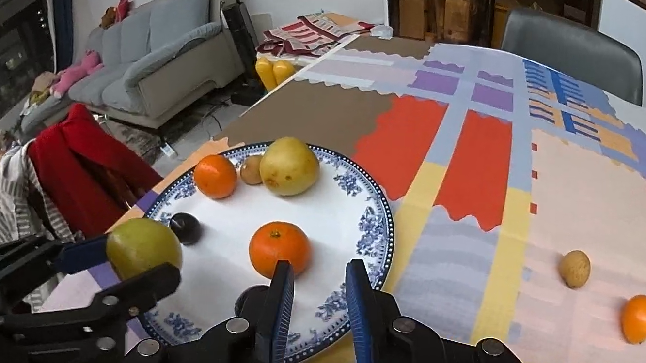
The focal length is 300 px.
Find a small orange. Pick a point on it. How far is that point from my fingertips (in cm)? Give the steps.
Where the fingertips would meet: pixel (321, 271), depth ≈ 12.9 cm
Small orange: pixel (278, 240), depth ≈ 18.5 cm
Ahead = object depth - fingertip depth = 18.5 - 12.9 = 5.6 cm
Right of the fingertips ≈ -2.7 cm
Down from the fingertips ≈ -0.4 cm
Distance = √(ahead² + right² + down²) = √(5.6² + (-2.7)² + (-0.4)²) = 6.2 cm
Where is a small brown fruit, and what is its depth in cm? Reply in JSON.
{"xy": [251, 175], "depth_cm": 26.0}
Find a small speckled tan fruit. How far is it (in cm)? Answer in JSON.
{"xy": [569, 269], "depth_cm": 15.2}
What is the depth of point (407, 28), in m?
1.128
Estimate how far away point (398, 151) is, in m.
0.287
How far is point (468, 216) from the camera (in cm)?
22.0
